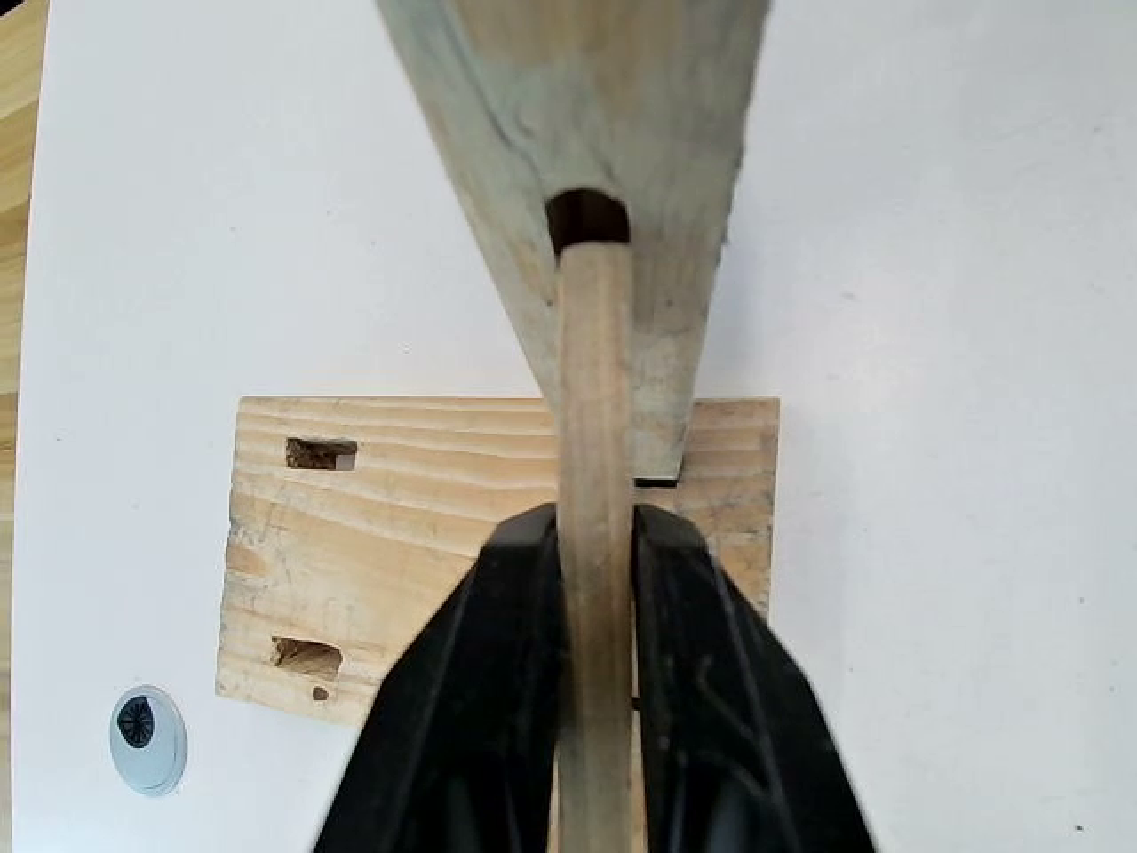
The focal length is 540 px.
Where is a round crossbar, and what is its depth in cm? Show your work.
Position in the image: (597, 390)
Opposite edges: (561, 547), (630, 547)
Apparent size = 630 - 561 = 69 px
True size: about 1.0 cm
Depth = focal length * true size / apparent size = 540 * 1.0 / 69 = 7.8 cm
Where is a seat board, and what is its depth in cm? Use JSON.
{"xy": [427, 535], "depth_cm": 16.2}
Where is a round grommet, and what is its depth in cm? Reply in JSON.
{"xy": [146, 738], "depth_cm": 25.9}
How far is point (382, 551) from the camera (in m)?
0.17
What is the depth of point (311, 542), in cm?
17.3
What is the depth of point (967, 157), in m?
0.17
